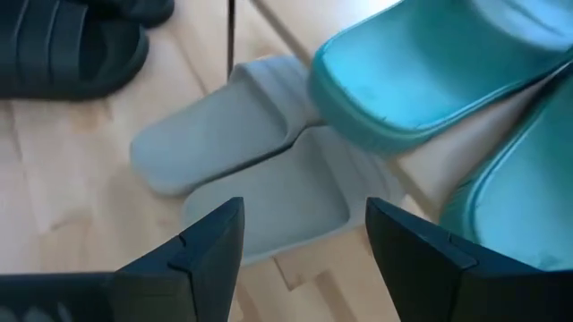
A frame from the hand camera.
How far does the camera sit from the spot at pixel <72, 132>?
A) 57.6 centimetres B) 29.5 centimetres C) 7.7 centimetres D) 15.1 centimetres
B) 29.5 centimetres
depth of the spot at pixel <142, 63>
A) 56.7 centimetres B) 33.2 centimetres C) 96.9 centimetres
B) 33.2 centimetres
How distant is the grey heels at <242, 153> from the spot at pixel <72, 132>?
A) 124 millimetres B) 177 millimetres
B) 177 millimetres
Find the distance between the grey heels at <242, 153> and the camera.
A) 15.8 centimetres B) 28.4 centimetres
B) 28.4 centimetres
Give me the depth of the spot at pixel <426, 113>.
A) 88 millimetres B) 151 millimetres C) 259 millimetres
B) 151 millimetres
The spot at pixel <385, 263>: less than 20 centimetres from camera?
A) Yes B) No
A) Yes
